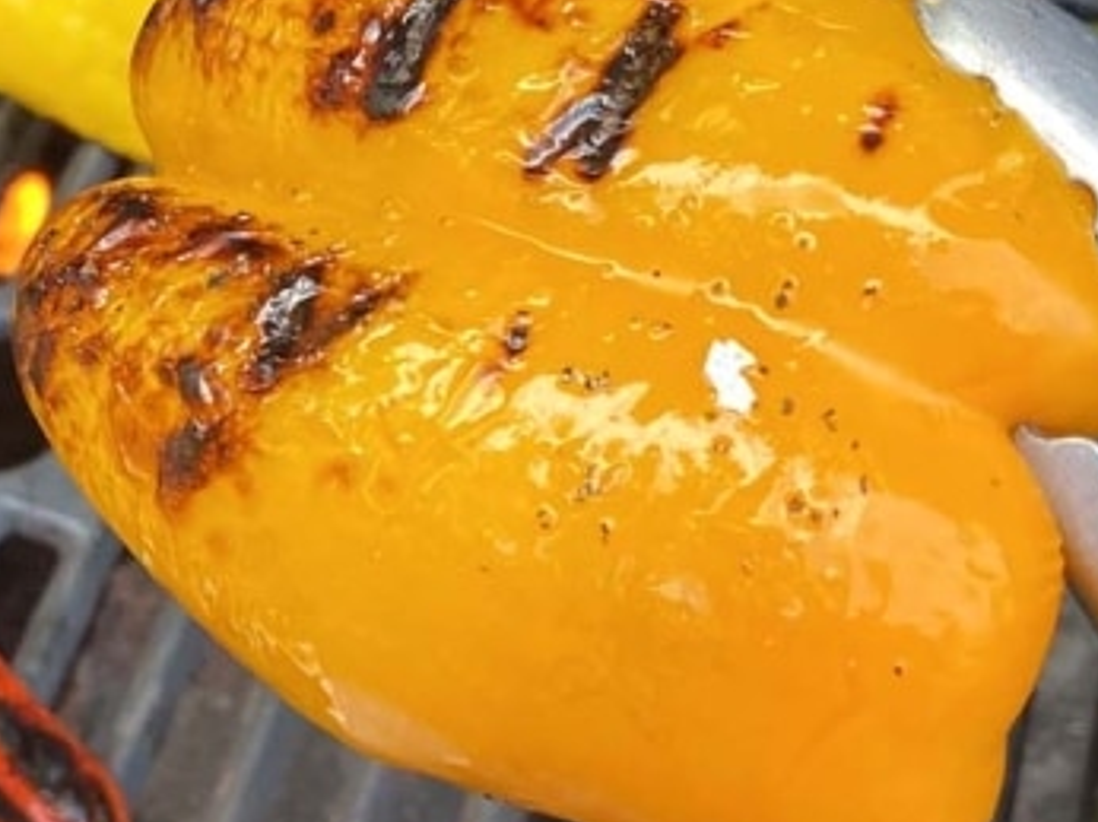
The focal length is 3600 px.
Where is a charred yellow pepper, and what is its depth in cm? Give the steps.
Location: (595, 366)
Endpoints: (134, 71), (1036, 652)
Size in the image = √((1036 - 134)² + (652 - 71)²) = 1073 px
True size ≈ 11.0 cm
Depth = focal length × true size / size in the image = 3600 × 11.0 / 1073 = 36.9 cm
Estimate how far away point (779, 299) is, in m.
0.362
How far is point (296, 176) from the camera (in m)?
0.393
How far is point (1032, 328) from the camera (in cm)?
35.3
